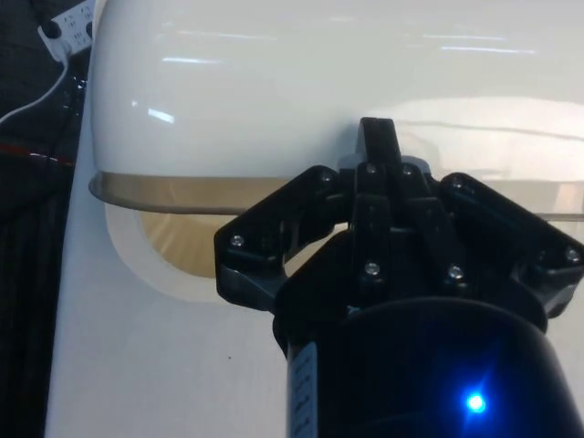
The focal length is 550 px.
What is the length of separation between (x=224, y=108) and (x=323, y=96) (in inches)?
1.95

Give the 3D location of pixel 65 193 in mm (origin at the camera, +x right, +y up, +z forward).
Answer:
(-504, 77, 1234)

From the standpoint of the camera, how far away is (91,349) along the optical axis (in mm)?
598

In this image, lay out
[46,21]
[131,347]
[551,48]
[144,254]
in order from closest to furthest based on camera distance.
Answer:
1. [551,48]
2. [144,254]
3. [131,347]
4. [46,21]

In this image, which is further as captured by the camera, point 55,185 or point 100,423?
point 55,185

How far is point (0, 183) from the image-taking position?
1316 mm

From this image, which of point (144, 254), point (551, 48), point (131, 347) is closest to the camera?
point (551, 48)

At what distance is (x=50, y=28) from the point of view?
1.220 metres

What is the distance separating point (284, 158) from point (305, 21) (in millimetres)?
63

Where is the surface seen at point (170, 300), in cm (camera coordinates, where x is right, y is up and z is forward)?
(-13.0, -7.6, 58.6)

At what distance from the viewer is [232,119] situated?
0.858ft

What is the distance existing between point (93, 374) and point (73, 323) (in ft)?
0.202

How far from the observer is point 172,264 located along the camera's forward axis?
41.5 cm

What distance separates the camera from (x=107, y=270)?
22.72 inches

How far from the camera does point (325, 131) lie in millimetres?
276

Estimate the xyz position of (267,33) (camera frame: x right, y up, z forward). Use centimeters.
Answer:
(-1.2, 9.0, 25.6)

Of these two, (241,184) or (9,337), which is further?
(9,337)

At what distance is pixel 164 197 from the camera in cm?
26.9

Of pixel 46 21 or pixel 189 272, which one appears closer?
pixel 189 272

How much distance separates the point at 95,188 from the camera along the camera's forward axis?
290mm

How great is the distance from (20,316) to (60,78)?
1.809ft

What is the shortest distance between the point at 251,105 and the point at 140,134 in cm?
5.5

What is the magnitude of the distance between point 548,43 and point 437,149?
0.223ft
